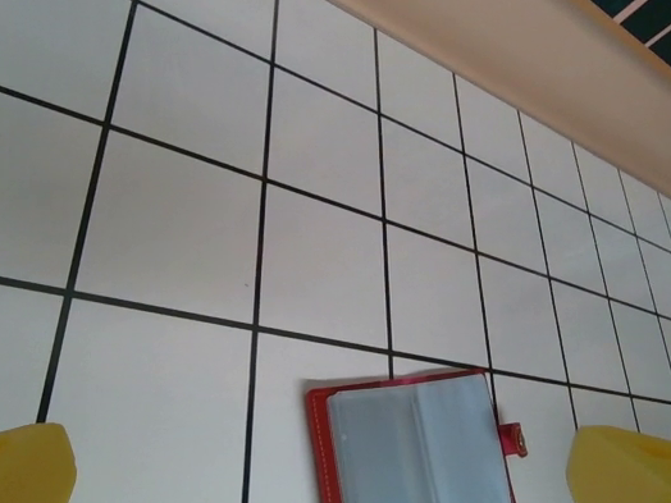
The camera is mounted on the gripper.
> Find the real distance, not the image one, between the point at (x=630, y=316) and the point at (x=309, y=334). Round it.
41 centimeters
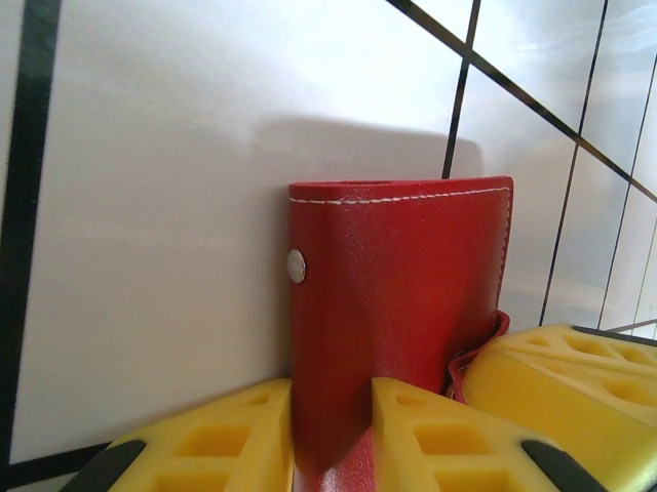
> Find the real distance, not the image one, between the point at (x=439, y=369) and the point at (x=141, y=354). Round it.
7 centimeters
